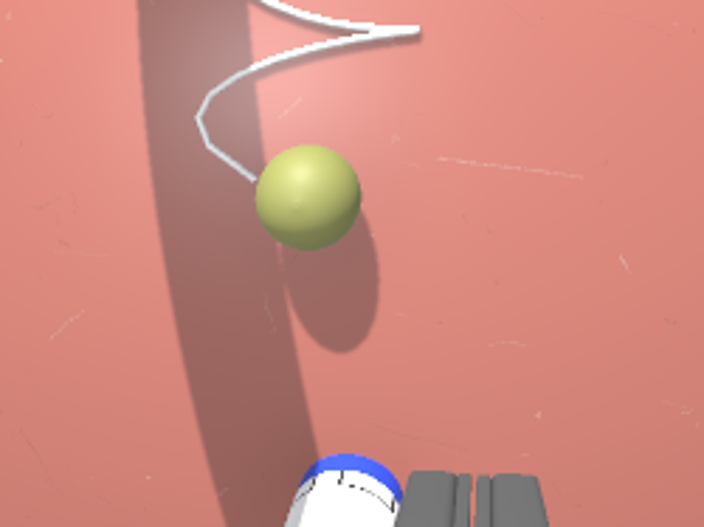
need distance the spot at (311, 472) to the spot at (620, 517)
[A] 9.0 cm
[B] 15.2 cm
B

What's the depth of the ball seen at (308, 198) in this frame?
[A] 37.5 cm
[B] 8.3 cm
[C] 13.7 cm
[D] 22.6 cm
D

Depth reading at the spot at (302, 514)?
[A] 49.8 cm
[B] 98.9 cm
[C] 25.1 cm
C

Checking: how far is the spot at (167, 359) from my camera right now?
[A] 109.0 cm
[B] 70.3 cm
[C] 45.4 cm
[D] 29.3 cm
D

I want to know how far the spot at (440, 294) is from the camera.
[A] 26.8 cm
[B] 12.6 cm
A

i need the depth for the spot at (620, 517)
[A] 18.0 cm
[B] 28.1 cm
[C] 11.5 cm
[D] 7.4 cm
B

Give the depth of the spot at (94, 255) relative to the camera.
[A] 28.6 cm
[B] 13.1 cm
A

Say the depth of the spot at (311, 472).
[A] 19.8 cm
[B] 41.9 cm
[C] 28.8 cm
C

